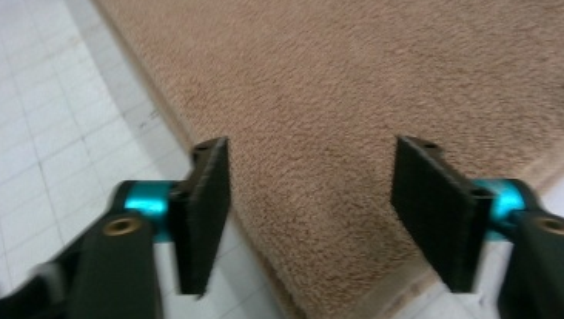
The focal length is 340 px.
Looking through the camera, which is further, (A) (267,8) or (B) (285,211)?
(A) (267,8)

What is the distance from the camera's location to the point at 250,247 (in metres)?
0.120

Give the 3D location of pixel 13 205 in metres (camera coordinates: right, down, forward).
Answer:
(-0.128, 0.022, 0.156)

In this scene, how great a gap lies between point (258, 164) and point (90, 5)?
0.190m

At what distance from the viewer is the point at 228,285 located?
0.418 ft

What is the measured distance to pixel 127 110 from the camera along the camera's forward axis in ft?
0.580

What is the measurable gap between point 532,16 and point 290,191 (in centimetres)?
15.6

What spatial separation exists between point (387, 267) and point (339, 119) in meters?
0.068

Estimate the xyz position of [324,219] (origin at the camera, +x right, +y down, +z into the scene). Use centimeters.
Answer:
(1.4, 2.0, 11.6)

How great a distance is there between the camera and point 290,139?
143 mm

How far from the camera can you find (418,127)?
0.438ft

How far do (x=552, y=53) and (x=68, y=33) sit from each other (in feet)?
0.899

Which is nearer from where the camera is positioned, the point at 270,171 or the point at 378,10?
the point at 270,171

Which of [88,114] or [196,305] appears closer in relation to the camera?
[196,305]

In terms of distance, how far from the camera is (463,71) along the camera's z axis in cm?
15.4

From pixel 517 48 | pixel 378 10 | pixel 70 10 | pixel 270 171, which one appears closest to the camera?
pixel 270 171

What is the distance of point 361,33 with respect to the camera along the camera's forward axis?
179mm

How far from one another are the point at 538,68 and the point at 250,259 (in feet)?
0.484

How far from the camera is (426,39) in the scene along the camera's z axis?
17.1 centimetres

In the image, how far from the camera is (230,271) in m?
0.130

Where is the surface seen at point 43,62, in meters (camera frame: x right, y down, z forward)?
(-0.149, -0.061, 0.204)

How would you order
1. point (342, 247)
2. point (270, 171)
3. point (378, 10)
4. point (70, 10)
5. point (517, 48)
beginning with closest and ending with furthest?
1. point (342, 247)
2. point (270, 171)
3. point (517, 48)
4. point (378, 10)
5. point (70, 10)

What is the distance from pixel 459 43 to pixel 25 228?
0.735 feet
